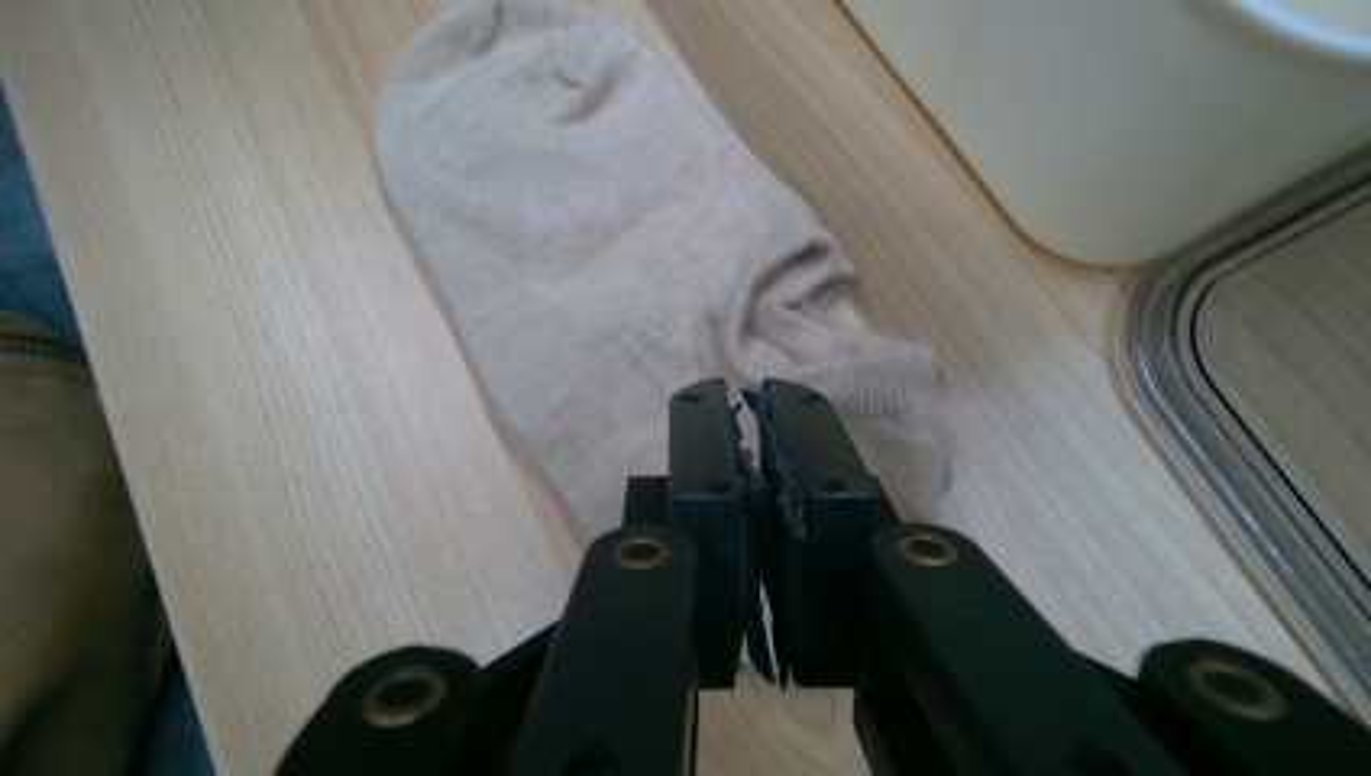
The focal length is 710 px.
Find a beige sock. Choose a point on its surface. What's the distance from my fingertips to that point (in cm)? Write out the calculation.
Where the fingertips would meet: pixel (740, 428), depth: about 11.2 cm
Beige sock: pixel (641, 273), depth: about 17.1 cm
Forward = object depth - fingertip depth = 17.1 - 11.2 = 5.9 cm
Right of the fingertips: about -1.9 cm
Down from the fingertips: about -3.4 cm
Total distance = sqrt(forward^2 + right^2 + down^2) = sqrt(5.9^2 + (-1.9)^2 + (-3.4)^2) = 7.1 cm
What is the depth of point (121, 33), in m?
0.200
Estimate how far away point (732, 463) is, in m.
0.072
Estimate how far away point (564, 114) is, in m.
0.185
